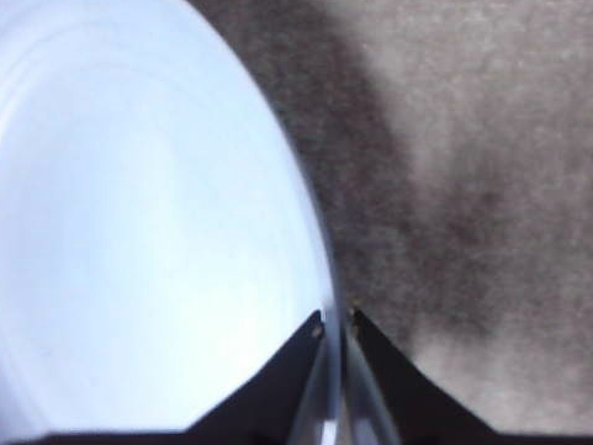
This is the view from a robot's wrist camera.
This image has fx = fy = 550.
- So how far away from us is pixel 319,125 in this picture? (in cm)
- ~14.2 cm
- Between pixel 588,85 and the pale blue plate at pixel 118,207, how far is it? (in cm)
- ~13.3 cm
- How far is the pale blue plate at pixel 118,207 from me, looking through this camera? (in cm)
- ~17.4 cm
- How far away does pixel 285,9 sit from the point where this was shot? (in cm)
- ~14.2 cm
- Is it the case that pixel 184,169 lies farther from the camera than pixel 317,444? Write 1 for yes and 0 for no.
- 1
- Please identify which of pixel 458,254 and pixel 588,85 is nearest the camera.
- Pixel 588,85
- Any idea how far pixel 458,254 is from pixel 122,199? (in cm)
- ~10.2 cm
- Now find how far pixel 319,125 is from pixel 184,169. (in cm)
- ~4.2 cm
